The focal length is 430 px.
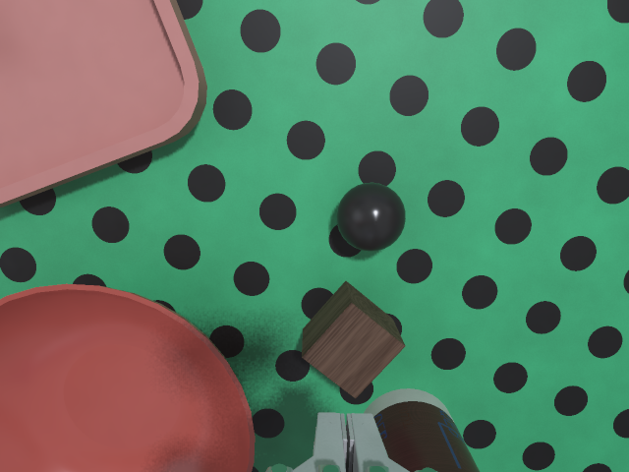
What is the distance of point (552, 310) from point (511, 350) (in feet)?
0.124

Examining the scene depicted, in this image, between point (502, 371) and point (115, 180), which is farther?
point (502, 371)

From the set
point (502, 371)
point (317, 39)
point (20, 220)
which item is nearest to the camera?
point (317, 39)

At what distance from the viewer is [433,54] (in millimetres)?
253

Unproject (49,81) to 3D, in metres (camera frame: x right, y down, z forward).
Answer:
(-0.153, -0.090, 0.251)

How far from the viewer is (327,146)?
10.36 inches

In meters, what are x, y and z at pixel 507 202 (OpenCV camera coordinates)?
(0.121, -0.021, 0.271)

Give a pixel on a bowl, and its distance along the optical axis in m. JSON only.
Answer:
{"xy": [114, 387], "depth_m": 0.291}

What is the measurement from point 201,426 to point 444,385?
6.57 inches

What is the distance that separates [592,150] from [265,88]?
201 mm

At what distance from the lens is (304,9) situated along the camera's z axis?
0.247 metres

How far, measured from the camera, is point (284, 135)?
10.30 inches

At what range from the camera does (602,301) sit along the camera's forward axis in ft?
0.936

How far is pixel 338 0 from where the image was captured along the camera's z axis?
0.809 ft

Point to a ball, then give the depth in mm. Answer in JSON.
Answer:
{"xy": [371, 216], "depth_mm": 232}

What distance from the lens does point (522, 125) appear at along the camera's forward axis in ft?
0.858

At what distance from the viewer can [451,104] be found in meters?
0.259

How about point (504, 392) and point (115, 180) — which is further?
point (504, 392)

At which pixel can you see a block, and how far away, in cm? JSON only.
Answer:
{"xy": [351, 340], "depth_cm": 24.6}

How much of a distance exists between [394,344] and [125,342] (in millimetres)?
173
